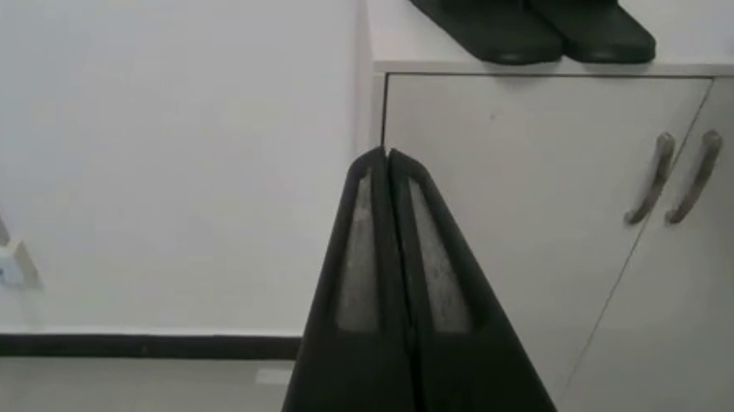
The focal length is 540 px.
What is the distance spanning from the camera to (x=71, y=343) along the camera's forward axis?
0.90 metres

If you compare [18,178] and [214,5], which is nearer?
[214,5]

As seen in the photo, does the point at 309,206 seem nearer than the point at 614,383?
No

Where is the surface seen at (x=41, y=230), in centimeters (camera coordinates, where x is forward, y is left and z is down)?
(74.9, 46.8, 3.5)

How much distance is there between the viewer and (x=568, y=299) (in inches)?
19.97

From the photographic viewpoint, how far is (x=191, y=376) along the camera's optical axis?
91.7 centimetres

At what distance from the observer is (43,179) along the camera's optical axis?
694 millimetres

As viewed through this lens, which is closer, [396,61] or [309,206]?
[396,61]

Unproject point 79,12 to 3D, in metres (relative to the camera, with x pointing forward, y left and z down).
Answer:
(0.562, 0.314, -0.211)

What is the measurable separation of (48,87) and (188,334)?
468 millimetres

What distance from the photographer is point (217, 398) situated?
897 mm

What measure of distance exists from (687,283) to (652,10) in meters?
0.24

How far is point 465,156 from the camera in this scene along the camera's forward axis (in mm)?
392

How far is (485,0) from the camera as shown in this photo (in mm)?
398

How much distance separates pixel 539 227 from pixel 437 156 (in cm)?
11.7

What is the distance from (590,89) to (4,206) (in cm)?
74.7

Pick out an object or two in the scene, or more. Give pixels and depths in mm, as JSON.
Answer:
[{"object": "handle", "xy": [659, 176], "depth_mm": 410}]

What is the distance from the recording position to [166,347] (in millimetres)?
913
